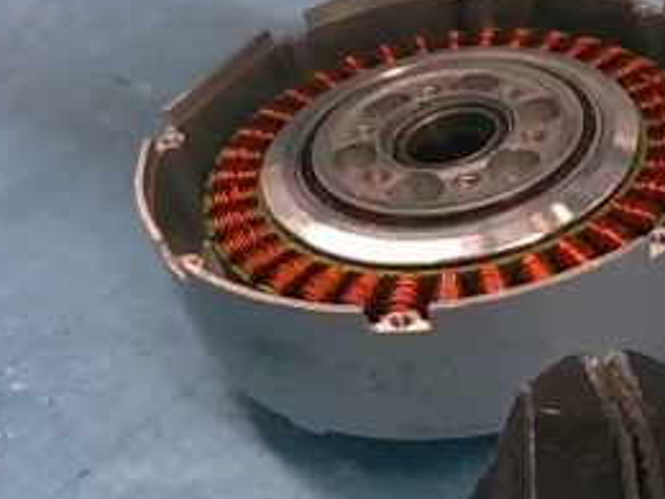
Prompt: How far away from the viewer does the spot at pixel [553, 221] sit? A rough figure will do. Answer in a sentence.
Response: In this image, the depth of the spot at pixel [553, 221] is roughly 6in.

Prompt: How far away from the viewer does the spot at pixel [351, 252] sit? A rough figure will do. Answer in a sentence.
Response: In this image, the depth of the spot at pixel [351, 252] is roughly 6in.

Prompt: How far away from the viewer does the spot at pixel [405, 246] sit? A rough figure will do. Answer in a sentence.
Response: In this image, the depth of the spot at pixel [405, 246] is roughly 6in.

